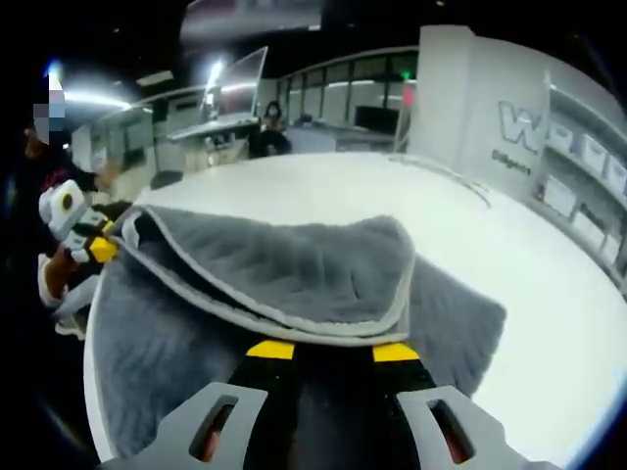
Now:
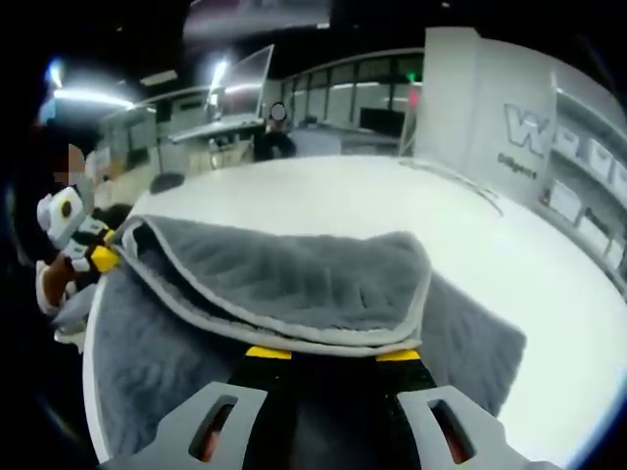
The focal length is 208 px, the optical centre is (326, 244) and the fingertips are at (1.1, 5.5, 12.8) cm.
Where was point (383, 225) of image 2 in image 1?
[371, 213]
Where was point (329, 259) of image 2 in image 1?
[321, 246]
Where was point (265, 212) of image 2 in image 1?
[260, 204]
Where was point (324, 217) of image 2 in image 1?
[318, 211]
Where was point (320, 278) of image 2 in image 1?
[313, 264]
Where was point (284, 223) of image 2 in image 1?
[280, 216]
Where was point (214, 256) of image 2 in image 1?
[213, 242]
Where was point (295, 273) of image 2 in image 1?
[290, 260]
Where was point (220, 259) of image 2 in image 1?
[220, 246]
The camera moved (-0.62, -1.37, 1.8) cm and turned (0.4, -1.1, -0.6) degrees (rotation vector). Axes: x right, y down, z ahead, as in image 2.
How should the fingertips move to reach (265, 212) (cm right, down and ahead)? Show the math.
Match in image 1: (260, 204)
Lens distortion: small
With the camera's turn undone = (260, 204) rotated by (-0.4, 1.1, 0.6) degrees = (265, 205)
Shift in y = 205 - 212 = -7 px, too small to triangulate
Estimated depth: about 29.4 cm
Right of the camera: about -9.0 cm
Down from the camera: about -4.6 cm
From the fingertips = (right, down, depth) - fingertips = (-9.0, -4.6, 29.4) - (1.1, 5.5, 12.8) = (-10.1, -10.1, 16.6) cm
Between the fingers? no
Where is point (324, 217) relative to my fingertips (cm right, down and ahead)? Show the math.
Match in image 1: (318, 211)
Lens distortion: small
With the camera's turn undone = (318, 211) rotated by (-0.4, 1.1, 0.6) degrees = (322, 212)
Shift in y = 212 - 217 = -5 px, too small to triangulate
Estimated depth: about 29.2 cm
Right of the camera = (x - centre x) * depth / focal length = (324 - 326) * 29.2 / 208 = -0.3 cm
Down from the camera = (y - centre y) * depth / focal length = (217 - 244) * 29.2 / 208 = -3.8 cm
From the fingertips = (right, down, depth) - fingertips = (-0.3, -3.8, 29.2) - (1.1, 5.5, 12.8) = (-1.4, -9.3, 16.4) cm
Between the fingers? no
